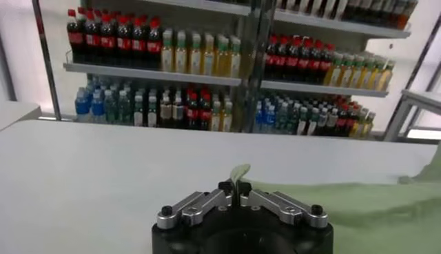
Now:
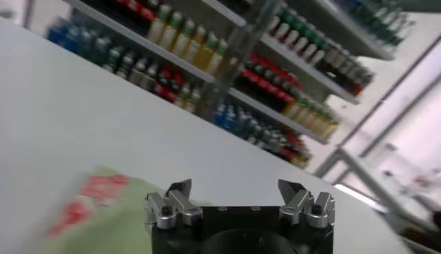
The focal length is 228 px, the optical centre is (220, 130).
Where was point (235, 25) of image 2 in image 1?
[240, 16]
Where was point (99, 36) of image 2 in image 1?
[120, 88]
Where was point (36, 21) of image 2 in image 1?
[65, 100]
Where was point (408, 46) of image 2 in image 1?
out of view
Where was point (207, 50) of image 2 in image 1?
[222, 55]
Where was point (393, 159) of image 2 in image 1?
out of view
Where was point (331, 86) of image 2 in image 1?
[368, 31]
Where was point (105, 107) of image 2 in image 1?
[162, 176]
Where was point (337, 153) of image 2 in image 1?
[405, 99]
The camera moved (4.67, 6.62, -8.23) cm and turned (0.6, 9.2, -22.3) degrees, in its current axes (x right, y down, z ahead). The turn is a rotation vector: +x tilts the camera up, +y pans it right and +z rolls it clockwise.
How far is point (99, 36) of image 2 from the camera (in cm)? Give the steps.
Same point in image 1: (120, 88)
Lens distortion: small
Without the rotation = (120, 88) rotated by (-0.6, -9.2, 22.3) degrees = (100, 42)
Shift in y = 42 - 36 = 6 px, too small to triangulate
Estimated depth ≈ 127.2 cm
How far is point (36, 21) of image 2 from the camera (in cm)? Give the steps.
Same point in image 1: (65, 100)
Lens distortion: small
Without the rotation = (65, 100) rotated by (-0.6, -9.2, 22.3) degrees = (33, 27)
Shift in y = 27 - 21 = 6 px, too small to triangulate
Estimated depth ≈ 149.4 cm
